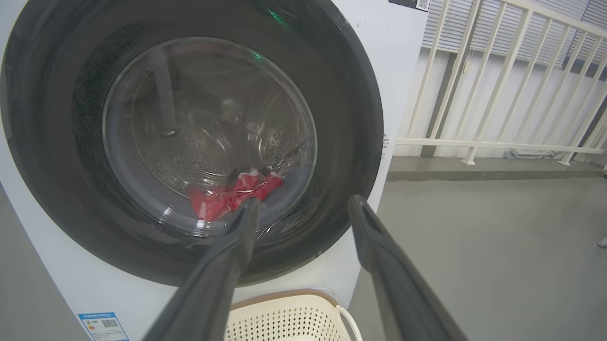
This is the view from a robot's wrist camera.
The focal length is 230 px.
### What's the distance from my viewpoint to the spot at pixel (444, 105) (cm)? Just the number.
136

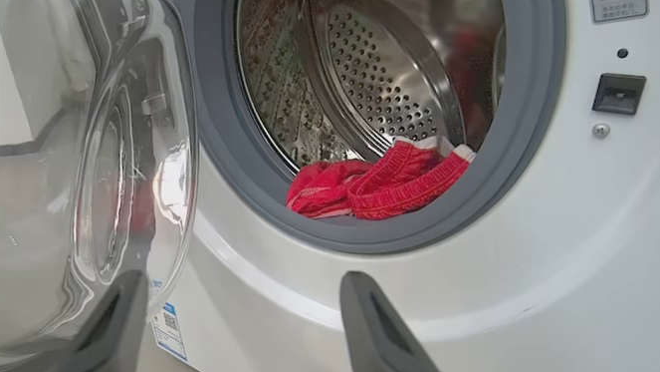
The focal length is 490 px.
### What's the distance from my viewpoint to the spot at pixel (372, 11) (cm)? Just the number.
72

